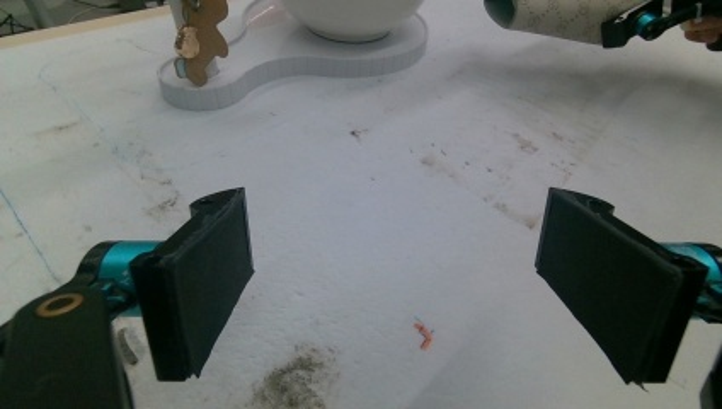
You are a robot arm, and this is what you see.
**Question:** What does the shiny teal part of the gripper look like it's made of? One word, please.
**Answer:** Metal

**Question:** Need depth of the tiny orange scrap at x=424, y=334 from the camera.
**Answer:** 0.149 m.

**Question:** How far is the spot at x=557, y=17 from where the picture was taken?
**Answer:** 0.311 m.

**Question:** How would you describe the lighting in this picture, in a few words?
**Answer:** Somewhat dim, with soft shadows

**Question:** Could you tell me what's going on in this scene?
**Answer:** A gripper with two black jaws is held open over a white, smudged work surface. At the far side, a rounded white object and a brown bear-shaped figure sit on a pale curved base. Part of another arm with teal and black parts reaches in at the upper right.

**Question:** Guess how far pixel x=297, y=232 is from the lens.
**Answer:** 0.180 m.

